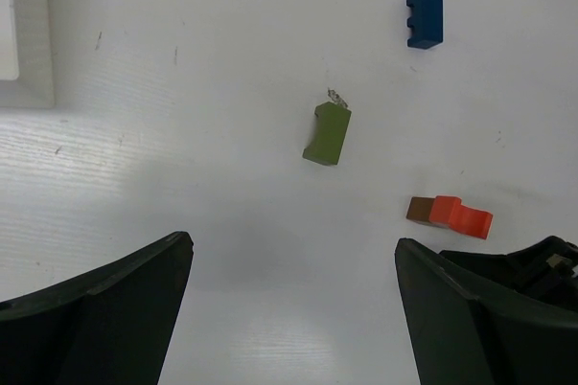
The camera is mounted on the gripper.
The gripper should back off from the olive green block seen at (333, 116); which way should it move sideways? Left
Considering only the image's vertical axis, to reach the olive green block seen at (333, 116), which way does the notched blue block seen at (425, 22) need to move? Down
Suppose the gripper doesn't move. Would the notched blue block seen at (425, 22) need to move left to come in line with it? Answer yes or no. Yes
